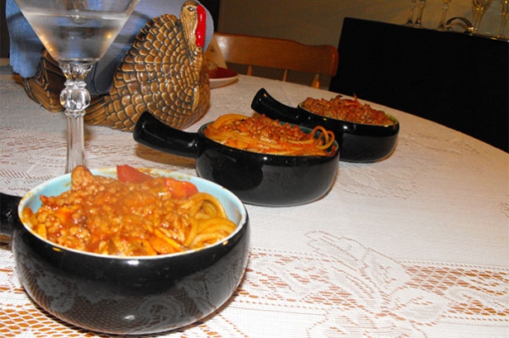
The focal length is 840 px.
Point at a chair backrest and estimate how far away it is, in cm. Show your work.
Location: (278, 55)
Endpoints: (217, 44), (336, 65)
Size in pixels = sqrt((336 - 217)^2 + (65 - 44)^2) = 121 px
Real size: about 21.8 cm
Depth = focal length * real size / size in pixels = 840 * 21.8 / 121 = 151.3 cm
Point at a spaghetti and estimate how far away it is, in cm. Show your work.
Location: (130, 216)
Endpoints: (23, 211), (235, 224)
Size in pixels = sqrt((235 - 23)^2 + (224 - 211)^2) = 212 px
Real size: about 12.8 cm
Depth = focal length * real size / size in pixels = 840 * 12.8 / 212 = 50.7 cm
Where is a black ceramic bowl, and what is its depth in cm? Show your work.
Location: (244, 165)
Endpoints: (134, 134), (327, 190)
Size in pixels = sqrt((327 - 134)^2 + (190 - 134)^2) = 201 px
Real size: about 15.8 cm
Depth = focal length * real size / size in pixels = 840 * 15.8 / 201 = 66.0 cm
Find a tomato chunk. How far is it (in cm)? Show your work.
Location: (130, 174)
Endpoints: (116, 170), (151, 178)
Size in pixels = sqrt((151 - 116)^2 + (178 - 170)^2) = 36 px
Real size: about 2.4 cm
Depth = focal length * real size / size in pixels = 840 * 2.4 / 36 = 56.0 cm
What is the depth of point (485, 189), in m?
0.785
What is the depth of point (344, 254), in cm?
60.7
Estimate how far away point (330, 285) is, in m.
0.564
